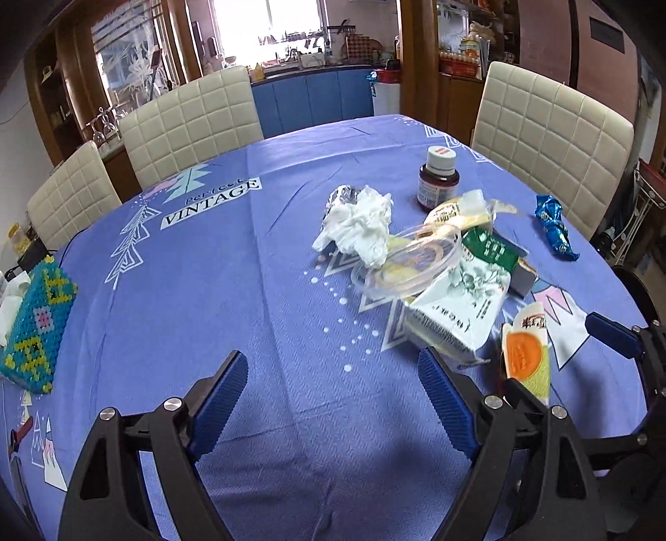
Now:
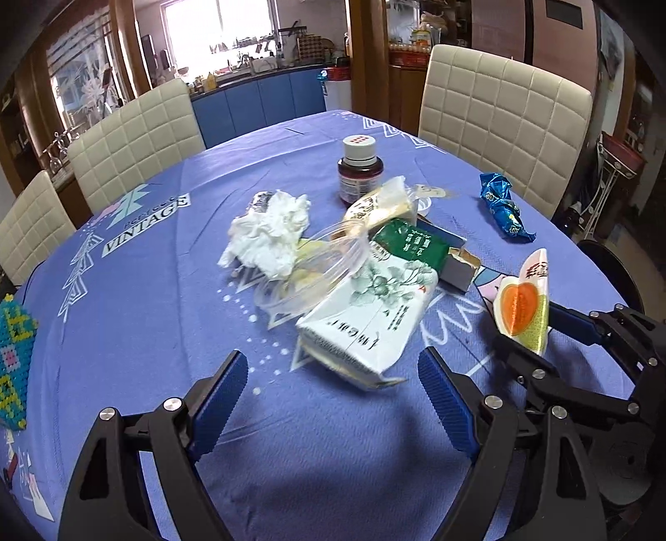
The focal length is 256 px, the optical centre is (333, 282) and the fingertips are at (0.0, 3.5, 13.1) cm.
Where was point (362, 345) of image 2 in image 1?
[460, 328]
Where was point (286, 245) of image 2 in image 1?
[381, 237]
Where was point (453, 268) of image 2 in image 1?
[520, 274]
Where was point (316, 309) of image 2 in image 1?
[422, 295]
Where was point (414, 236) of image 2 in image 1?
[492, 243]
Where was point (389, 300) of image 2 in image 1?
[476, 294]
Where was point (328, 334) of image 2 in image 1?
[435, 316]
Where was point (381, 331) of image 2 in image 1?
[471, 319]
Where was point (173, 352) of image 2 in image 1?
[256, 327]
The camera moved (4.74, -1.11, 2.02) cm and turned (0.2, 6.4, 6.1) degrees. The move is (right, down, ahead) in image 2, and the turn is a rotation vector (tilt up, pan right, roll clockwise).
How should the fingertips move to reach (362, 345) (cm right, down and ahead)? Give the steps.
Match in image 1: (460, 328)
Lens distortion: too large to triangulate
Estimated depth: about 12.4 cm
Right of the camera = (x - centre x) * depth / focal length = (362 - 333) * 12.4 / 256 = 1.4 cm
Down from the camera = (y - centre y) * depth / focal length = (345 - 282) * 12.4 / 256 = 3.1 cm
From the fingertips = (right, down, depth) - fingertips = (1.4, 3.1, 12.4) - (0.0, 3.5, 13.1) = (1.4, -0.4, -0.7) cm
Is that point where the fingertips would close? yes
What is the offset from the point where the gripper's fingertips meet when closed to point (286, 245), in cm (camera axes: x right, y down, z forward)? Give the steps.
Match in image 1: (381, 237)
Lens distortion: small
Corrected for the turn = (381, 237) rotated by (-0.2, -6.4, -6.1) degrees = (347, 235)
Disparity in x = 347 - 286 = 61 px
Pixels from centre = 347 - 333 = 14 px
Depth = (focal length * move right - pixels from centre * move ahead) / disparity = (256 * 4.74 - 14 * 2.02) / 61 = (1213.44 - 28.28) / 61 = 1185.16 / 61 = 19.4 cm
Right of the camera = (x - centre x) * depth / focal length = (286 - 333) * 19.4 / 256 = -3.6 cm
Down from the camera = (y - centre y) * depth / focal length = (245 - 282) * 19.4 / 256 = -2.8 cm
From the fingertips = (right, down, depth) - fingertips = (-3.6, -2.8, 19.4) - (0.0, 3.5, 13.1) = (-3.6, -6.3, 6.3) cm
Is that point where the fingertips would close? no
